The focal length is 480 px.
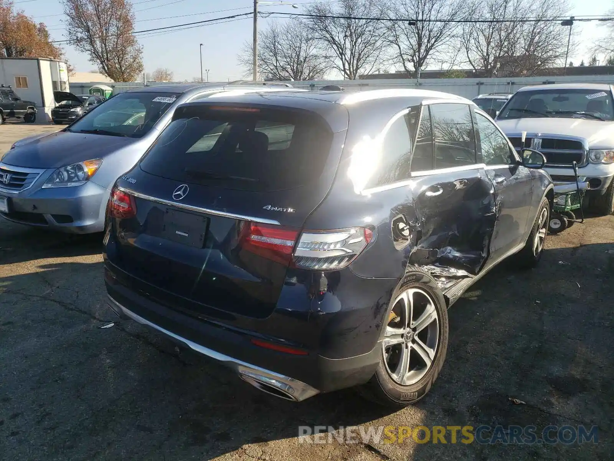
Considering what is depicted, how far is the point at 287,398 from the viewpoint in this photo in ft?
7.68

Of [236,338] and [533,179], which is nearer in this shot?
[236,338]

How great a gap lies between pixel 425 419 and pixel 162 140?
234 cm

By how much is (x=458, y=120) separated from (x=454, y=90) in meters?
26.2

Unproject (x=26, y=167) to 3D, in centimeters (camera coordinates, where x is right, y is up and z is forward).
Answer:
(-302, 68, 520)

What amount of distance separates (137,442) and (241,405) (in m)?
0.61

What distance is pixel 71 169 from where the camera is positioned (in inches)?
202

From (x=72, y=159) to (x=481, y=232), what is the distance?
166 inches

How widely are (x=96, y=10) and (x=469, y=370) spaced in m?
58.2

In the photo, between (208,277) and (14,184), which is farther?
(14,184)

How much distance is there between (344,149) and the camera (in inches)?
99.2

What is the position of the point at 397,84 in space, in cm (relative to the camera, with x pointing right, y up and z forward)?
(493, 792, 2623)

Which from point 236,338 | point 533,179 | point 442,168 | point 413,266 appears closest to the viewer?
point 236,338

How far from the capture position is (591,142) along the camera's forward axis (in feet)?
23.2

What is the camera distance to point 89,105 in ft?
90.4

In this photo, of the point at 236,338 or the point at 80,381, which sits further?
the point at 80,381

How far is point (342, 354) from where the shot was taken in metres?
2.29

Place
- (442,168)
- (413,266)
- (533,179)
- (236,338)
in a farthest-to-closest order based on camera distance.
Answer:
(533,179) → (442,168) → (413,266) → (236,338)

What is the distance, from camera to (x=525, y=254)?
5.17 meters

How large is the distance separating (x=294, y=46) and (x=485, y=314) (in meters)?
59.5

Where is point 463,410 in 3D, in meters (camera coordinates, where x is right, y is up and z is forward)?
(0.93, -1.07, 2.88)

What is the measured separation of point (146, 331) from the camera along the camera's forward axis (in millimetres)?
3674

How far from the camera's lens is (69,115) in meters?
27.3
